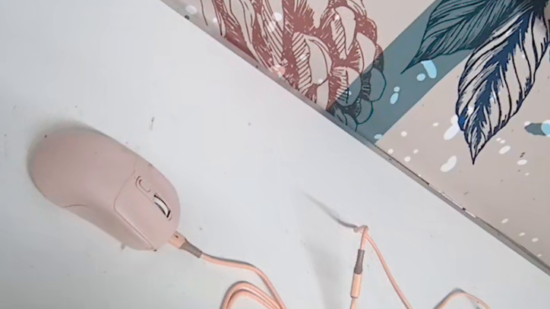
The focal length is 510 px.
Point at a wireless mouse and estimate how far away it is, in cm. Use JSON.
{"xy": [90, 174], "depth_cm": 34.9}
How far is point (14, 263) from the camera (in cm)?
32.3
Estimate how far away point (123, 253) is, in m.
0.374
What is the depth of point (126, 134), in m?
0.423
